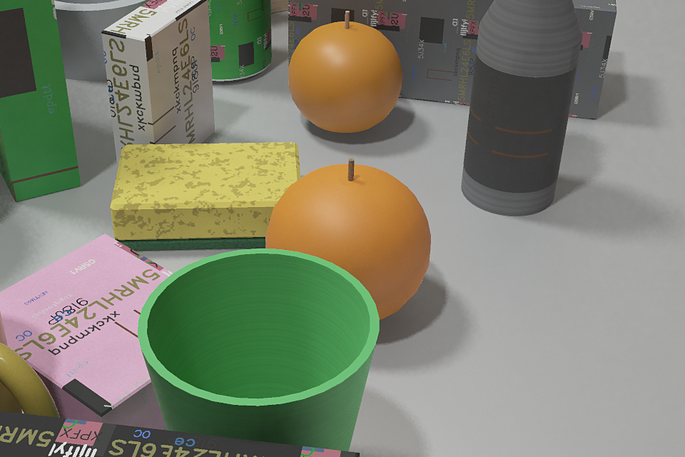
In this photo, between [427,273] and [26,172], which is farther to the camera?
[26,172]

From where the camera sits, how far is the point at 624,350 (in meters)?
0.450

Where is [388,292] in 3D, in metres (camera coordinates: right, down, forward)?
(0.020, 0.027, 0.426)

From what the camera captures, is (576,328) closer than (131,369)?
No

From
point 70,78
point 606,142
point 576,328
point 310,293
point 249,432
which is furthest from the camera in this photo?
point 70,78

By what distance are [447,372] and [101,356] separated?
147 mm

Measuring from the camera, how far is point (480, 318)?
0.466 meters

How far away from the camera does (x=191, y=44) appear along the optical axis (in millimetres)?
548

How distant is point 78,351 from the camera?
1.290 feet

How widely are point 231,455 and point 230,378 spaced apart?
0.084m

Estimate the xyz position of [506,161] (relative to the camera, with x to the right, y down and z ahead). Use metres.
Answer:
(0.085, -0.034, 0.517)

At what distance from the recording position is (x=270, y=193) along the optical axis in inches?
19.58

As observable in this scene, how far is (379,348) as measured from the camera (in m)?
0.446

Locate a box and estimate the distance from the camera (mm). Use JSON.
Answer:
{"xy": [160, 74], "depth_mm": 526}

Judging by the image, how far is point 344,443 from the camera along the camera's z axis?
0.340 m

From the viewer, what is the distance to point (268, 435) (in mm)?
310

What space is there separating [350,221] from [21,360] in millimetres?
150

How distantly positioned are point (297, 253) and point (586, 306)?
176mm
